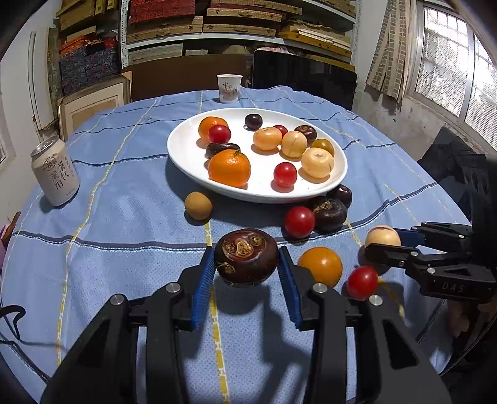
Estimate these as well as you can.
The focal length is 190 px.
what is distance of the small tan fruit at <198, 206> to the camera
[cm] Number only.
17.7
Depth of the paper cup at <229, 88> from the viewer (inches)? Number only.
18.2
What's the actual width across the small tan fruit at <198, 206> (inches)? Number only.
1.1
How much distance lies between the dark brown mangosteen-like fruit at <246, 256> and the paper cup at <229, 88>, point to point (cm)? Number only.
50.4
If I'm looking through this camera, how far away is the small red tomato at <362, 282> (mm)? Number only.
123
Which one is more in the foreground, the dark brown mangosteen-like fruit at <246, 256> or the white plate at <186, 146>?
dark brown mangosteen-like fruit
